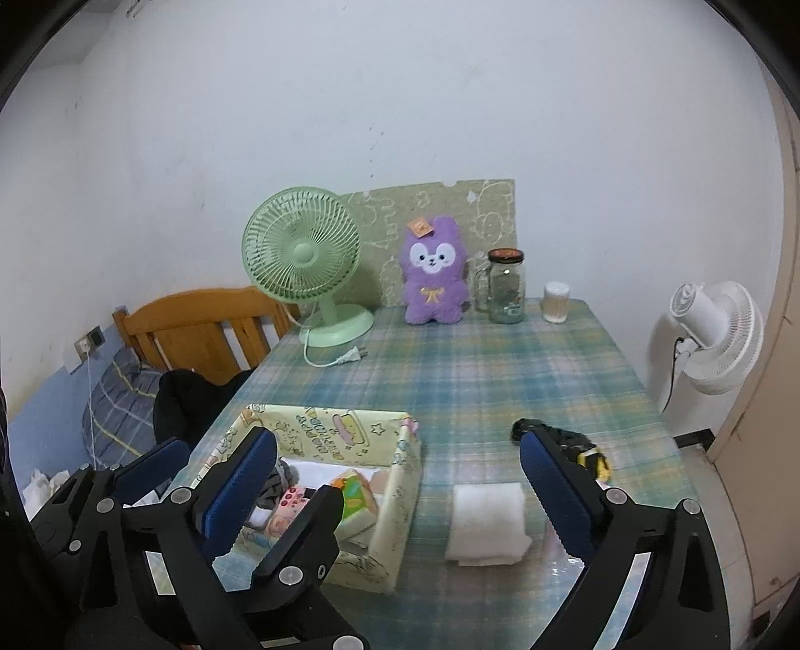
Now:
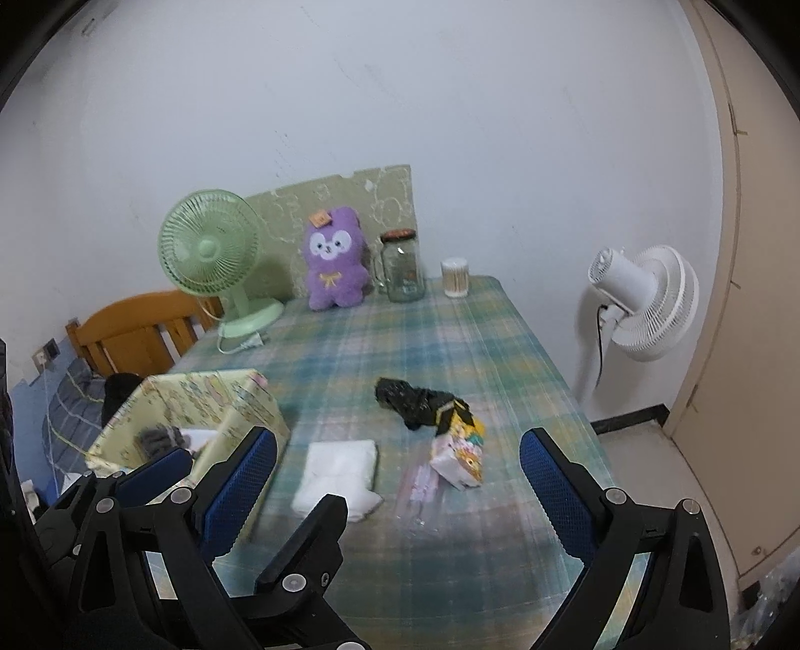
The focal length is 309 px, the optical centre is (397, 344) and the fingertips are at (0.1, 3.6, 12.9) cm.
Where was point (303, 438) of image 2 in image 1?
[438, 477]
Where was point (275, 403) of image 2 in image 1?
[418, 445]
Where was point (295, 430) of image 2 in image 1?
[426, 467]
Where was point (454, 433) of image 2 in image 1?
[602, 480]
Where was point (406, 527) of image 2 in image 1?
[554, 565]
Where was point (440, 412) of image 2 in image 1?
[584, 457]
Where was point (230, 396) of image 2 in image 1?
[365, 437]
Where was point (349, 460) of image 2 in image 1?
[502, 506]
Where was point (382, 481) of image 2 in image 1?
[528, 522]
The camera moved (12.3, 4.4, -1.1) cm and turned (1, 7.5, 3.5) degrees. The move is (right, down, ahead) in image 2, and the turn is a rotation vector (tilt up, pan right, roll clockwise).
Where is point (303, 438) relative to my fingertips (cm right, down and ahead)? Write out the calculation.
In image 1: (438, 477)
Lens distortion: too large to triangulate
Depth by eye ≈ 34.0 cm
Right of the camera ≈ -11.1 cm
Down from the camera ≈ 11.1 cm
Offset = (right, down, depth) − fingertips = (-11.1, 11.1, 34.0) − (0.1, 3.6, 12.9) = (-11.2, 7.5, 21.1) cm
Would the fingertips close on that exact spot? no
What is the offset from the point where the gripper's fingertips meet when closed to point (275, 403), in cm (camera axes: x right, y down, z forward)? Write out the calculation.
In image 1: (418, 445)
Lens distortion: too large to triangulate
Depth by eye ≈ 31.8 cm
Right of the camera ≈ -13.5 cm
Down from the camera ≈ 6.5 cm
Offset = (right, down, depth) − fingertips = (-13.5, 6.5, 31.8) − (0.1, 3.6, 12.9) = (-13.6, 2.9, 18.9) cm
Would the fingertips close on that exact spot? no
